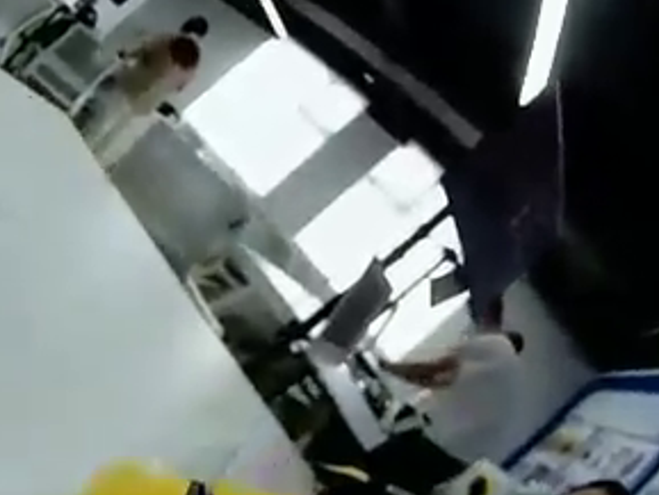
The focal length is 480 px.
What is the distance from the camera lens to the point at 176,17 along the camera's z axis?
593.4cm

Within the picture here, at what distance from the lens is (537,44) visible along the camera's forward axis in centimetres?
206.3

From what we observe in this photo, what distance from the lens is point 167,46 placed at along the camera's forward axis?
10.753ft

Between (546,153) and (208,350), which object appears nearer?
(208,350)

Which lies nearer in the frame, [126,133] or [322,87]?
[126,133]

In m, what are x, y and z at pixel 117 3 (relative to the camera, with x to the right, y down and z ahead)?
(-1.542, -1.940, 3.159)

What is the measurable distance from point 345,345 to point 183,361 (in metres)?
0.577

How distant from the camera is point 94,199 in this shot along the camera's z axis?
2.769ft

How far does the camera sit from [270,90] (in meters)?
5.543

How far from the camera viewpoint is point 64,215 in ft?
2.145

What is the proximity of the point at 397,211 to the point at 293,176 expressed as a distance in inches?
47.28

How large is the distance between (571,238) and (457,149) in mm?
1431

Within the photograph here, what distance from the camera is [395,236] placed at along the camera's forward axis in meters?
4.990

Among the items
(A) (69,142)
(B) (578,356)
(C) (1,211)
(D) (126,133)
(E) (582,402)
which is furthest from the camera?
(B) (578,356)

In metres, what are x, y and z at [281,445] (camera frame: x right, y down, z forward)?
(-0.070, 0.339, 0.778)

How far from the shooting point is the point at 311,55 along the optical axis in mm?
5610

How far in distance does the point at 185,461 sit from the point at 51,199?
45.0 cm

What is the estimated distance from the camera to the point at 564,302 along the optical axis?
14.734 feet

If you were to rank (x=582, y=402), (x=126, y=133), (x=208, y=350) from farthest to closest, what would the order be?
(x=582, y=402)
(x=126, y=133)
(x=208, y=350)

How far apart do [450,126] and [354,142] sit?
140.8 centimetres

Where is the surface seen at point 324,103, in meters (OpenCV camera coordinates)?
(-0.004, -1.646, 5.442)

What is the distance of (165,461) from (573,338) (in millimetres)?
4815
